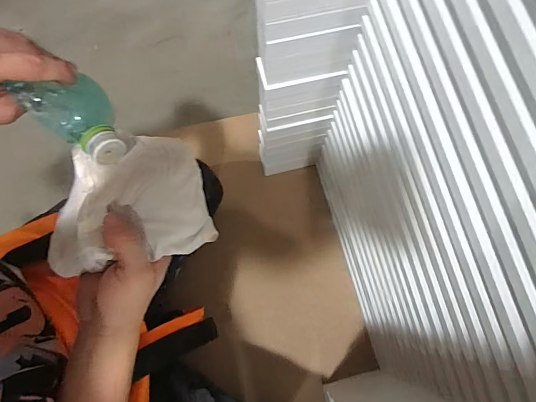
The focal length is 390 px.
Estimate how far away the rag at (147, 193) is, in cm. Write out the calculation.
Opposite edges: (50, 238), (218, 236)
Real size ≈ 15.1 cm
Size in the image = √((218 - 50)² + (238 - 236)²) = 168 px
Distance = focal length × real size / size in the image = 390 × 15.1 / 168 = 35.1 cm
